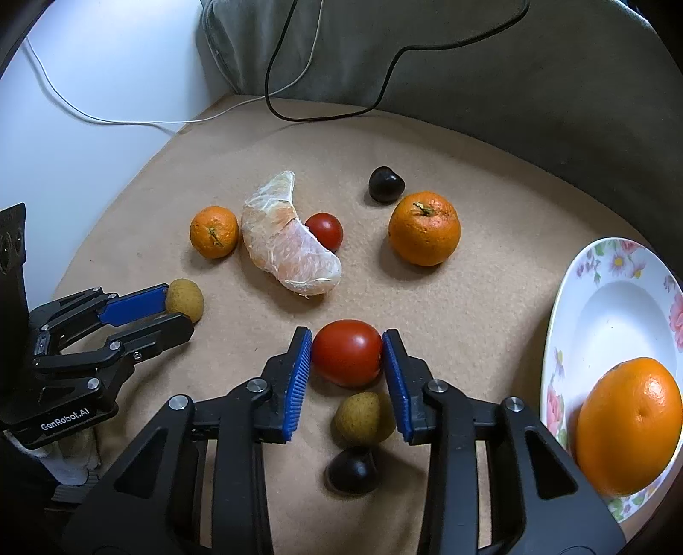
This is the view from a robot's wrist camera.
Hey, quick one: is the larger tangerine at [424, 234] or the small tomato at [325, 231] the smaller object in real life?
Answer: The small tomato.
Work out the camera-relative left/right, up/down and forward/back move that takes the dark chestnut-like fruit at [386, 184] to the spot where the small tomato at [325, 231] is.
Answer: Left: 3.8 centimeters, down: 3.4 centimeters, back: 1.5 centimeters.
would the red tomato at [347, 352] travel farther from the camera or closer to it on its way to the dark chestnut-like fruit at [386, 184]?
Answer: Farther.
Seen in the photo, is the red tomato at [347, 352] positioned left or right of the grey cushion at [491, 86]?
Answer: Left.
